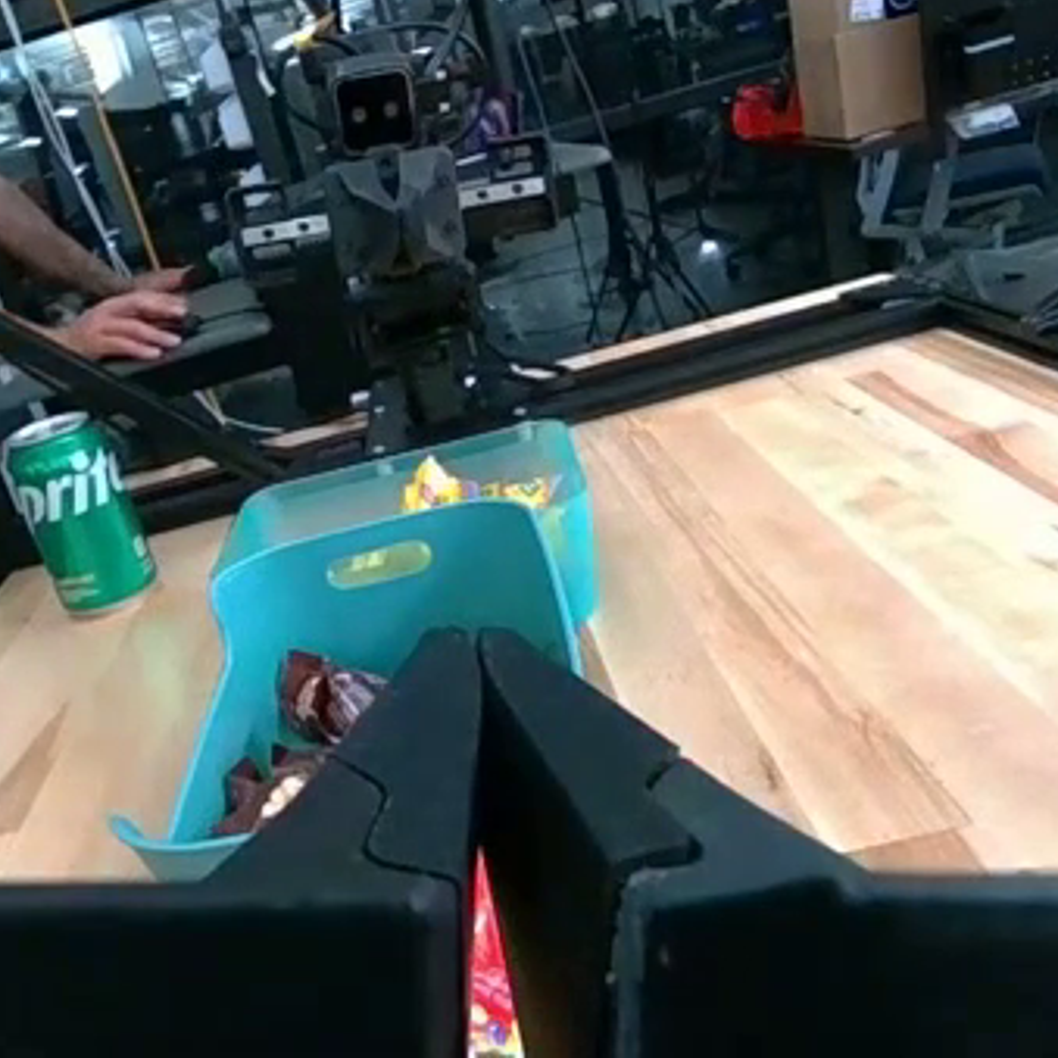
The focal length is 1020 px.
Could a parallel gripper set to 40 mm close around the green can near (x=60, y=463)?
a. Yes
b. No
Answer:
b. No
